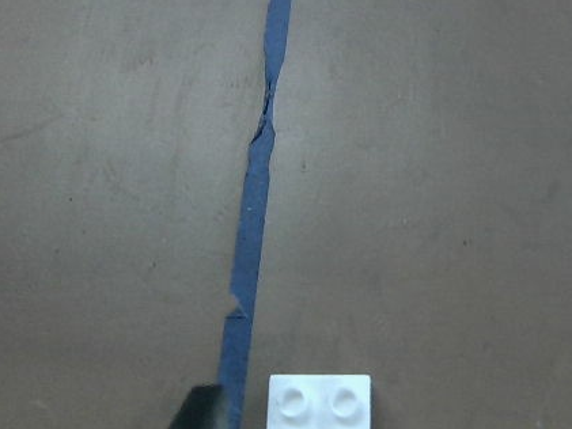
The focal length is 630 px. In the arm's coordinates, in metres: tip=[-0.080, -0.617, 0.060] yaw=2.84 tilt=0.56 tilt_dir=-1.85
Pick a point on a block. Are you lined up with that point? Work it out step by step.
Block: pixel (318, 422)
Where the gripper would land: (408, 417)
Error right in the picture ≈ -0.029 m
Error up in the picture ≈ -0.003 m
Picture right, in the arm's axes = (cos(yaw), sin(yaw)) = (cos(2.84), sin(2.84)) = (-0.955, 0.297)
Picture up, in the arm's axes = (-sin(yaw), cos(yaw)) = (-0.297, -0.955)
Move = error right × picture right + error up × picture up = -0.029 × (-0.955, 0.297) + (-0.003) × (-0.297, -0.955) = (0.029, -0.006) m
Goal = tip + move = (-0.080, -0.617) + (0.029, -0.006) = (-0.051, -0.623) m
Length of the move = √(0.029² + (-0.006)²) = 0.030 m
Lined up (within 0.02 m)? 0.030 ≥ 0.02, so no
